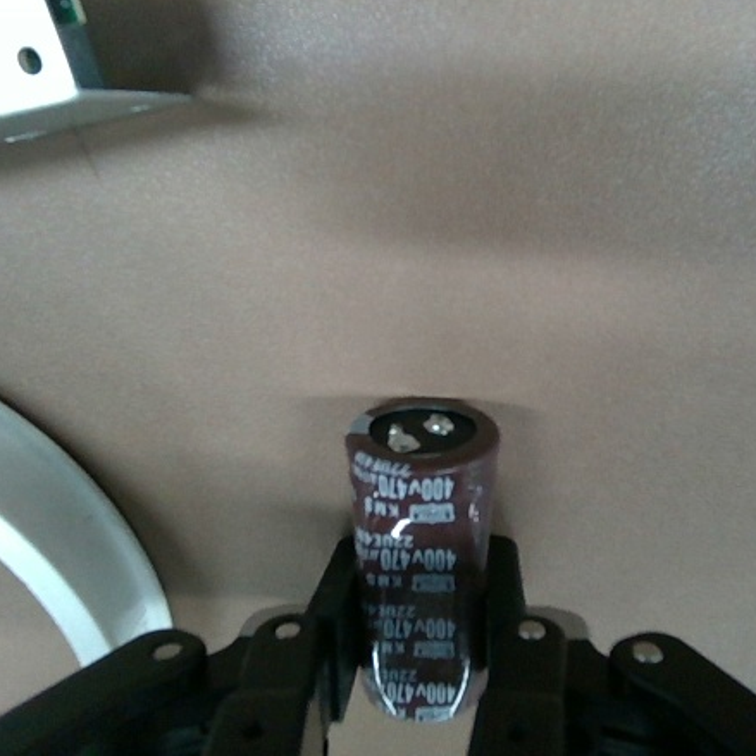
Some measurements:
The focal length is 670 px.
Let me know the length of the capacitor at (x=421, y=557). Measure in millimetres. 65
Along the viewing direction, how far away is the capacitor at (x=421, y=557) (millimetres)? 124
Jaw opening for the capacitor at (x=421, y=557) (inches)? 1.0
